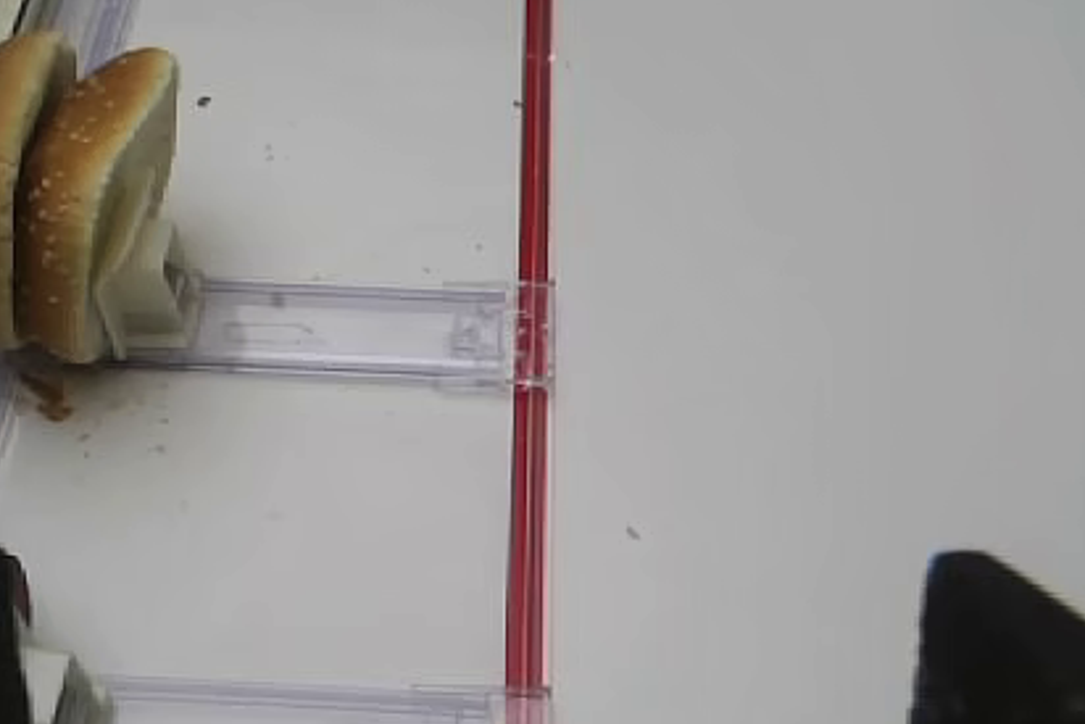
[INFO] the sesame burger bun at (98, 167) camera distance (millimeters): 336
